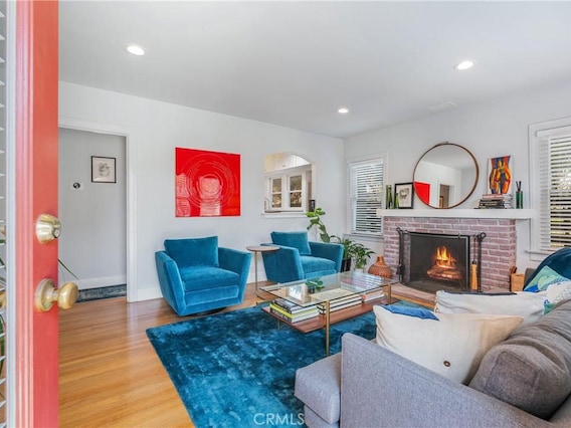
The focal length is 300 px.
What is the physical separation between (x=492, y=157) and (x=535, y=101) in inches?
27.3

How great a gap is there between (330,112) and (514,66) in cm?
204

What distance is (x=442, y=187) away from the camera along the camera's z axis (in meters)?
4.05

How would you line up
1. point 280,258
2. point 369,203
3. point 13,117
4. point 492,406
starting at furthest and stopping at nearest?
point 369,203 > point 280,258 > point 492,406 > point 13,117

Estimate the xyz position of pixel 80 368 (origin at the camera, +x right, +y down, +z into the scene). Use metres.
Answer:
(-1.42, 1.07, 2.14)

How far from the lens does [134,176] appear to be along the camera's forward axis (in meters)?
3.62

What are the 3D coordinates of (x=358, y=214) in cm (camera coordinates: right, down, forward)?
(134, 1, 539)

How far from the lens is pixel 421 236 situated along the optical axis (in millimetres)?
4136

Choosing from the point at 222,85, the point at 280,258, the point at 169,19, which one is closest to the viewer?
the point at 169,19

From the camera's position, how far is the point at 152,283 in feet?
12.4

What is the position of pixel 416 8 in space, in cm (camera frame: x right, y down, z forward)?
(88, -137, 195)

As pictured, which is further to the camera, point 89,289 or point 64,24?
point 89,289

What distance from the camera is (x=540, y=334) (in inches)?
31.5

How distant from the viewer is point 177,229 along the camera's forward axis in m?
3.93

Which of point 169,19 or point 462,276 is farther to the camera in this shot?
point 462,276

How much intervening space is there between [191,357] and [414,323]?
1816mm

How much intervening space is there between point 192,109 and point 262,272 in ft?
8.33

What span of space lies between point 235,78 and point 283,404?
9.36ft

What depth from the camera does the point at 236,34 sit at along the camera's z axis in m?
2.30

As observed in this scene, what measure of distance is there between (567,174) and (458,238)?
127 cm

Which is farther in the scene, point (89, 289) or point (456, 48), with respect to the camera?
point (89, 289)

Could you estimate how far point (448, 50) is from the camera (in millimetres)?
2441

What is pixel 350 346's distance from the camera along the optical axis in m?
1.08
